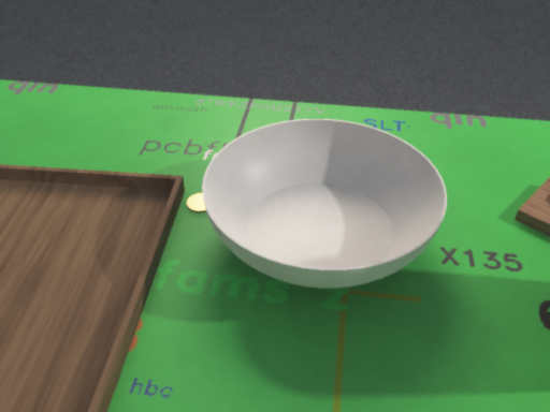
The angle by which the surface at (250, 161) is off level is 58°.
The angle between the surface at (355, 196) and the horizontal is 1°.
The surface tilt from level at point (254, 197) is 37°.
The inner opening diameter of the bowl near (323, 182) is 0.15 metres.
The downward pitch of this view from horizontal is 40°.
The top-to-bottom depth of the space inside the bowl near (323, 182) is 0.04 metres.
